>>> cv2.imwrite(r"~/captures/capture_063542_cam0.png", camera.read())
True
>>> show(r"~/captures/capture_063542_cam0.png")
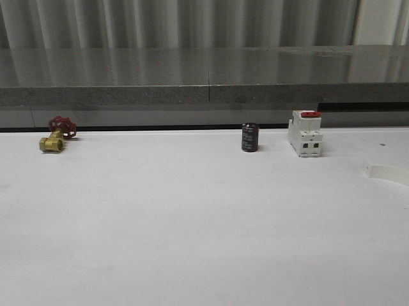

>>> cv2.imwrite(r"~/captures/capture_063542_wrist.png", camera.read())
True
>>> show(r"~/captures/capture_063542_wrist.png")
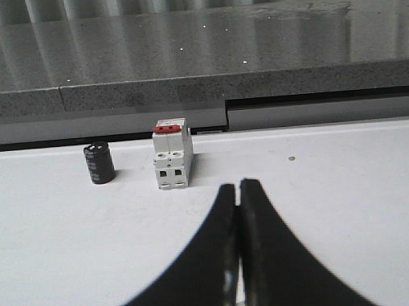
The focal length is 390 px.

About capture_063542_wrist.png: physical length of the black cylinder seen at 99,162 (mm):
52
